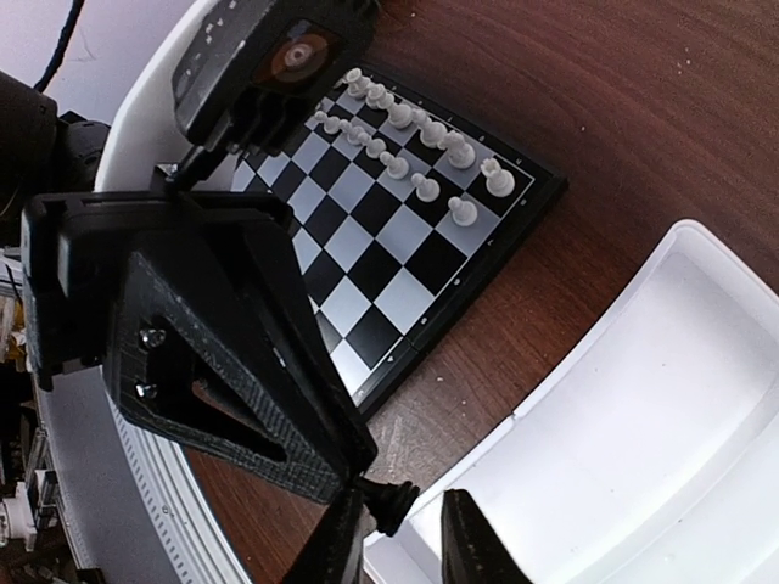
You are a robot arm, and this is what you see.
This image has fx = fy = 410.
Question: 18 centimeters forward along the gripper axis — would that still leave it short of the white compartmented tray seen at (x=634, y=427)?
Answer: No

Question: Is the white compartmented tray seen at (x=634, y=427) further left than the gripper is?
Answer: No

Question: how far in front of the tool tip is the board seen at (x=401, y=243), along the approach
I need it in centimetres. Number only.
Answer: 20.0

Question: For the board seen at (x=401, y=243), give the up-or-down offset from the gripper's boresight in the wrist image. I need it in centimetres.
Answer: 0.5 up

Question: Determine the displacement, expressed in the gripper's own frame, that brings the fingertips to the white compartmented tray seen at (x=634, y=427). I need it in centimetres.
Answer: 13.1 right, 6.2 down, 8.5 forward

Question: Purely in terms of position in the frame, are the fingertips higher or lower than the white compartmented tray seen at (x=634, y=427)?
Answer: Lower

